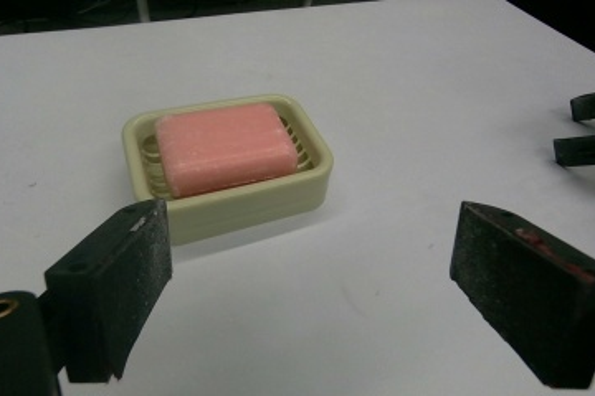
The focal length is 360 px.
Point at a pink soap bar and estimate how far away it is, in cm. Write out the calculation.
Location: (225, 146)
Opposite edges: (162, 158), (289, 133)
Apparent span = sqrt((289 - 162)^2 + (158 - 133)^2) = 129 px
Actual span: about 7.5 cm
Depth = focal length * actual span / apparent span = 360 * 7.5 / 129 = 20.9 cm
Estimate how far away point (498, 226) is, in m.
0.08
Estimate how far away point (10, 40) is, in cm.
32.0
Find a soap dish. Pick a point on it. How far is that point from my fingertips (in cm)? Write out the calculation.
Where the fingertips would meet: at (306, 222), depth: about 11.4 cm
Soap dish: at (207, 215), depth: about 20.3 cm
Ahead = object depth - fingertip depth = 20.3 - 11.4 = 8.9 cm
Right of the fingertips: about -4.8 cm
Down from the fingertips: about 0.2 cm
Straight-line distance = sqrt(ahead^2 + right^2 + down^2) = sqrt(8.9^2 + (-4.8)^2 + 0.2^2) = 10.1 cm
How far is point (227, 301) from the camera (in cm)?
19.5
